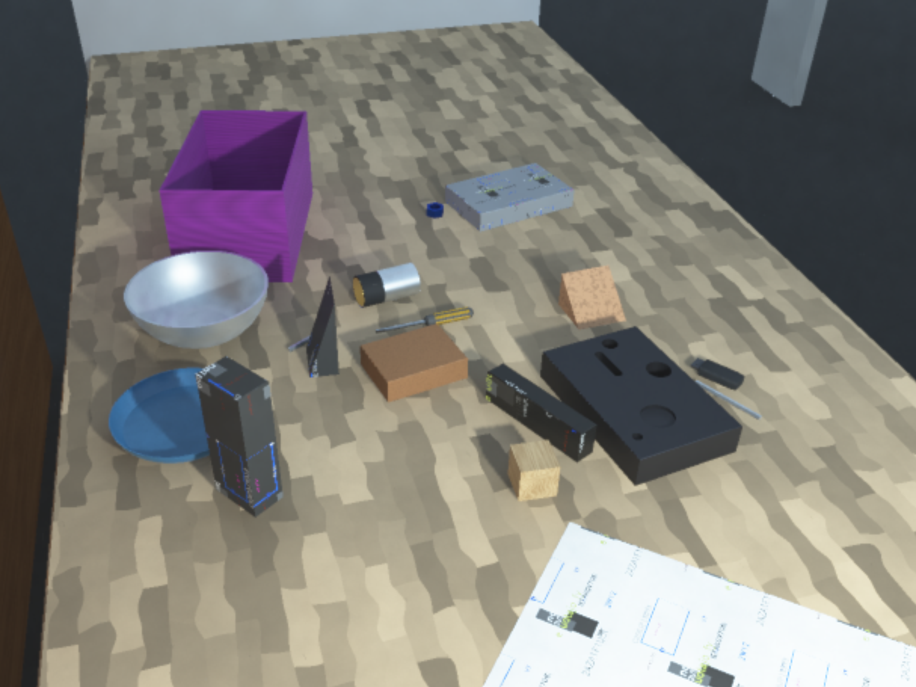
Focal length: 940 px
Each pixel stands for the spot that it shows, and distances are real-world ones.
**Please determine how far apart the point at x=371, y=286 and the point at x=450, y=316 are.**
8.4 centimeters

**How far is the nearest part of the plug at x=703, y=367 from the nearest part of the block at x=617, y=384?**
3.1 centimeters

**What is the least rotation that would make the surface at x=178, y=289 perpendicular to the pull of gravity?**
52 degrees

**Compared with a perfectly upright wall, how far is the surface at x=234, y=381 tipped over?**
90 degrees

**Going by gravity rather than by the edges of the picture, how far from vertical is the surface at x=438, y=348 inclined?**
90 degrees

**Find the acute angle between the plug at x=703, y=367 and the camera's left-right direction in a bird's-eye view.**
38 degrees

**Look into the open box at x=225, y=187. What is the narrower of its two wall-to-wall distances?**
11.8 centimeters

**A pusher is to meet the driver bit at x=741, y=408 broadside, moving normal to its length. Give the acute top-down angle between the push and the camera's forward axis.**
46 degrees

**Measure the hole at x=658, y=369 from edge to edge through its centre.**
2.2 centimeters

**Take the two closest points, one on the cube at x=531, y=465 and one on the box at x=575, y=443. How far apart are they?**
2.4 centimeters

